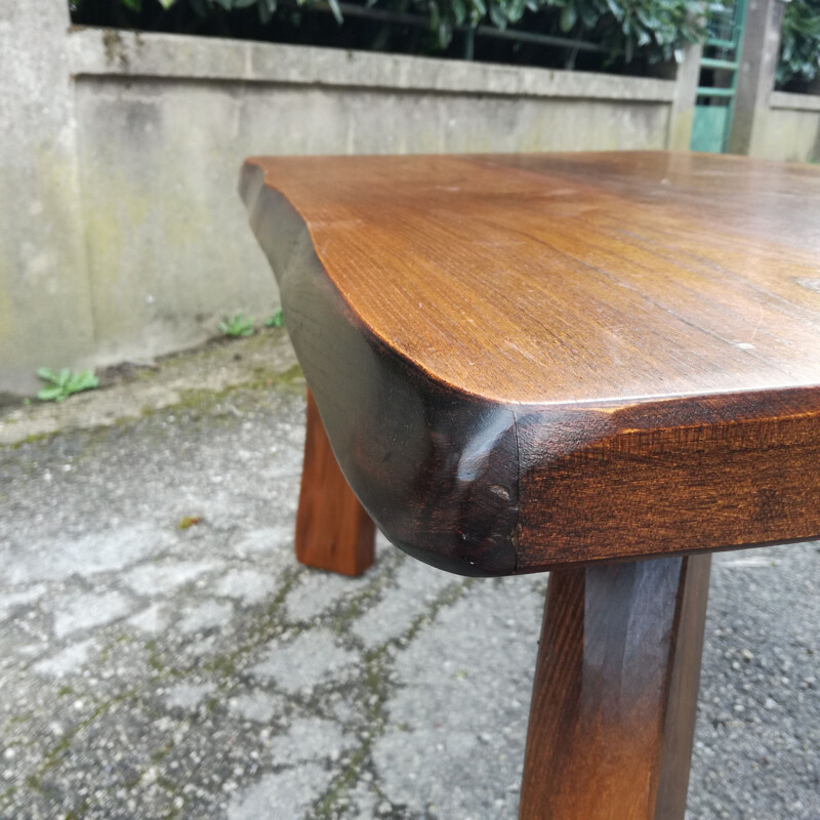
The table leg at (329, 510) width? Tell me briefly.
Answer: That'd be about 0.09 meters.
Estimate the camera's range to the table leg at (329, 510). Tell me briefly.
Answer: It's 1.69 meters away.
